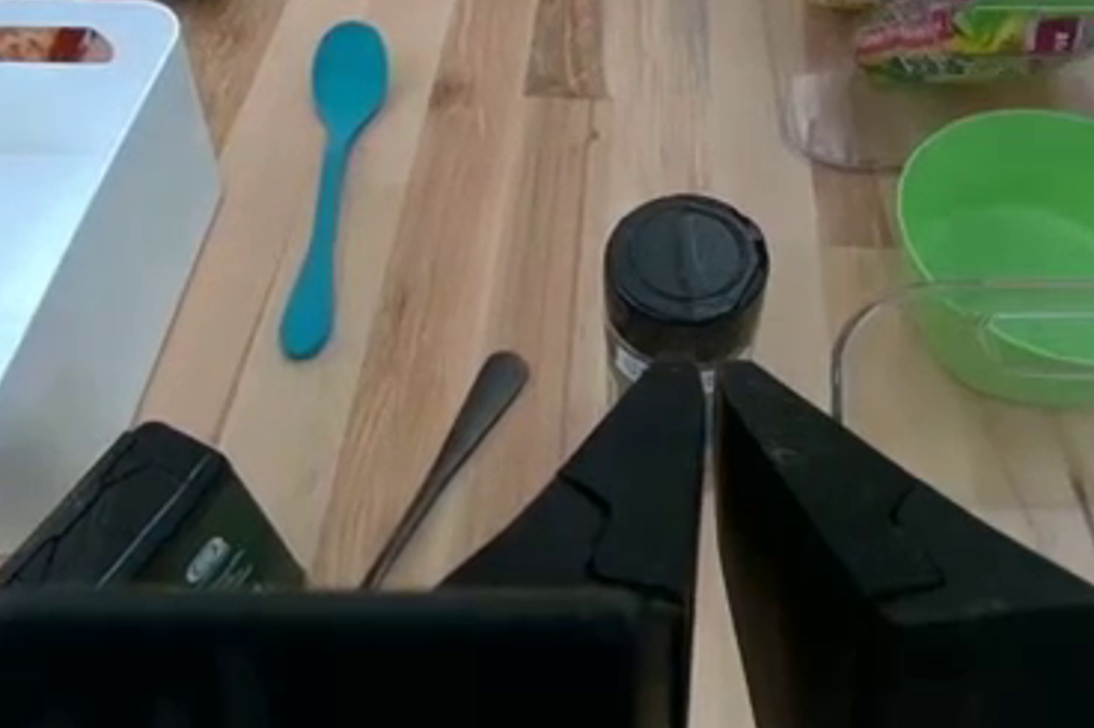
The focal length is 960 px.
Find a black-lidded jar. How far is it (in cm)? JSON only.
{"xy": [688, 257], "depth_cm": 25.8}
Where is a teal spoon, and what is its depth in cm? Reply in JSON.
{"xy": [352, 54], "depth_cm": 45.5}
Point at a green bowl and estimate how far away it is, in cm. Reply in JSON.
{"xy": [1044, 200], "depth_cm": 39.6}
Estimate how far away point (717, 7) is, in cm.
50.1
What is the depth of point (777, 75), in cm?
46.6
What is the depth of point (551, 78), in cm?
46.4
